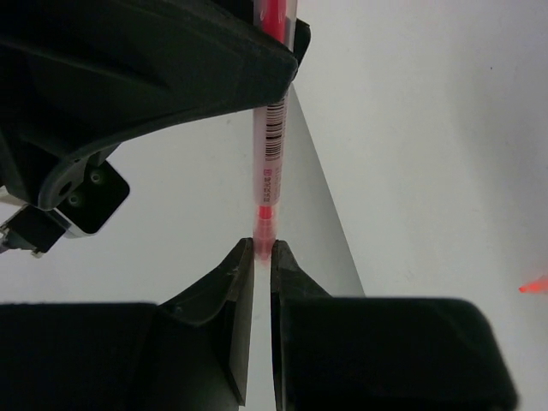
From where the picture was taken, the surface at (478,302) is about 0.258 m away.
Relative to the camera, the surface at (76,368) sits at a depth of 0.031 m.
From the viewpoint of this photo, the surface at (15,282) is 0.655 m away.
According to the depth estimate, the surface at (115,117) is 0.097 m from the camera.
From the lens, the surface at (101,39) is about 0.080 m away.
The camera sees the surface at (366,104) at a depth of 0.337 m.
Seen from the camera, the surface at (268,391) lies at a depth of 0.675 m.
